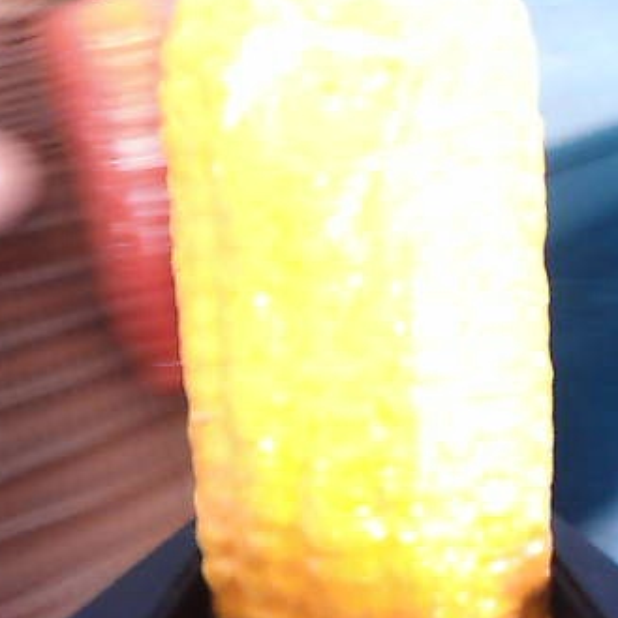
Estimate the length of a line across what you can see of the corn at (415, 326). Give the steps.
Physical span ≈ 4.0 cm
Edge pixels: (182, 338), (546, 320)
Apparent span = sqrt((546 - 182)^2 + (338 - 320)^2) = 364 px
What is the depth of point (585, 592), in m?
0.093
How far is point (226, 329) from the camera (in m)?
0.087
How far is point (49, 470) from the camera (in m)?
0.301
